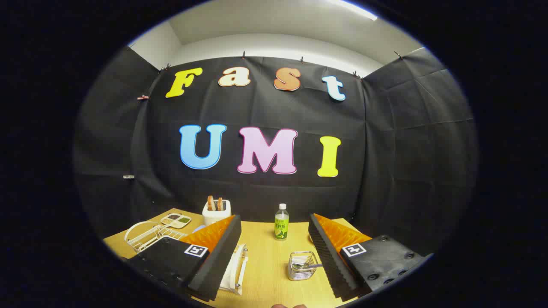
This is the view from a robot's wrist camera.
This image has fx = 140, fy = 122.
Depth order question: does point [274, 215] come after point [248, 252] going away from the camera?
Yep.
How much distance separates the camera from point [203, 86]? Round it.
That's 30 in.
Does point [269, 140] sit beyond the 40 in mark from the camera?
Nope.
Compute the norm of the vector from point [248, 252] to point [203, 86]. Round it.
It's about 45 in.
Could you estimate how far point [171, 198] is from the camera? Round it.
29 in from the camera.
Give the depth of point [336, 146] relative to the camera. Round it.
35 in from the camera.
